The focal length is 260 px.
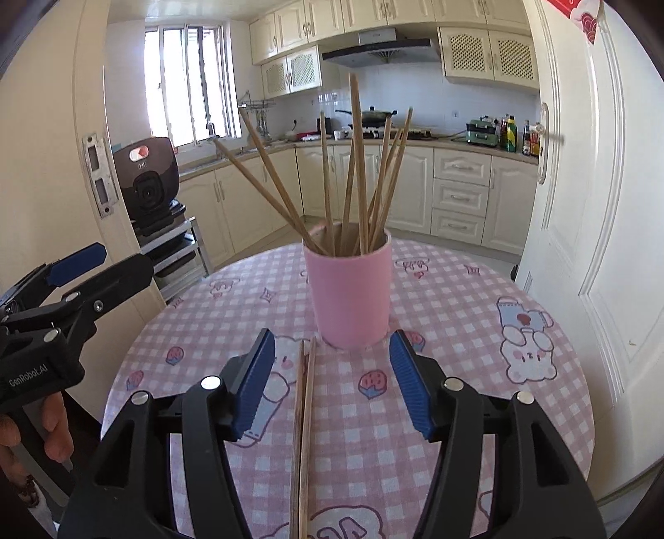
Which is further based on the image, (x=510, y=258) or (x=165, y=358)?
(x=510, y=258)

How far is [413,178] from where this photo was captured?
1691 millimetres

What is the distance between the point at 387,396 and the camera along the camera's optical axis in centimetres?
20.2

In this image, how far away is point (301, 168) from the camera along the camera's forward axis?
85.13 inches

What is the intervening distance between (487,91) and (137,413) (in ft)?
7.812

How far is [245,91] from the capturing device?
2020 mm

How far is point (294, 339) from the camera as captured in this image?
10.82 inches

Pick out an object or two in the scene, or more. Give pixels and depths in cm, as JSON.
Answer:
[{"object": "dark appliance", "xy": [145, 183], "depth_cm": 65.0}, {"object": "pink cup", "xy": [350, 291], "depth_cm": 21.5}]

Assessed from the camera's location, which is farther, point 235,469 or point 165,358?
point 165,358

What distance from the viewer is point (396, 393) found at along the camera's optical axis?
204mm

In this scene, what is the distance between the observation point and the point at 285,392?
21.6cm

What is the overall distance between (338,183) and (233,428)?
7.012ft

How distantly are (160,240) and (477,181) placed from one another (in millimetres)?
1779

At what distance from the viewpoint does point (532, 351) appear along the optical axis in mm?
205

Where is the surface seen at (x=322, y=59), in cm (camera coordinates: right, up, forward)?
(-7.7, 189.9, 174.1)

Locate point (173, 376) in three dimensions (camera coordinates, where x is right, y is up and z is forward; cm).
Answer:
(-17.6, -12.0, 23.1)

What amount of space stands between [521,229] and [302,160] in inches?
72.70
